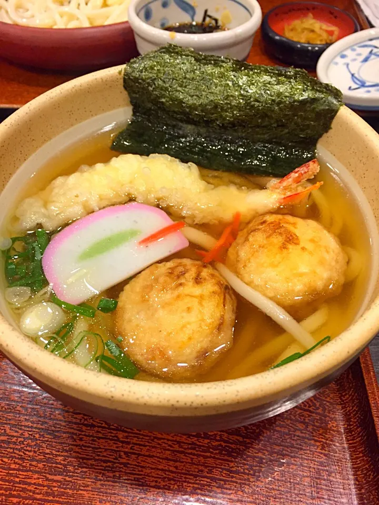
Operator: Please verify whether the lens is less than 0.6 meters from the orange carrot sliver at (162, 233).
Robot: Yep.
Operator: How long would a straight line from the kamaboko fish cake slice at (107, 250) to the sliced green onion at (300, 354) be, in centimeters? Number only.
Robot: 9.2
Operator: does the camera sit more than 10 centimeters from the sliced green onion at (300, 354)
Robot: Yep.
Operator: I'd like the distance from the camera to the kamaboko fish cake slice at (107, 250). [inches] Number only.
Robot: 10.4
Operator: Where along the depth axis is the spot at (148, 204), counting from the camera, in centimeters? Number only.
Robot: 29.2
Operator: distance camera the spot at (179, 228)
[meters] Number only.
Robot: 0.278
